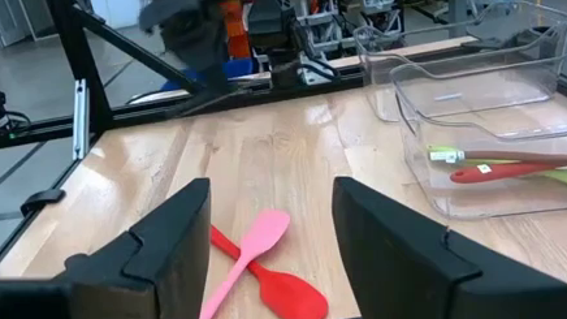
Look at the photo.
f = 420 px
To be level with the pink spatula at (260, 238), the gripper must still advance 249 millimeters.
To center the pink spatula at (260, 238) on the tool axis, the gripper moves 20 millimeters to the right and 195 millimeters down.
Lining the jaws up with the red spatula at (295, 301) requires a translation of 44 millimeters to the right and 203 millimeters down.
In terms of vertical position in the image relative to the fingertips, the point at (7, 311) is further down.
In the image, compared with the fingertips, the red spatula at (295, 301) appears lower.
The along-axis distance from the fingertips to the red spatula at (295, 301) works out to 175 millimeters.
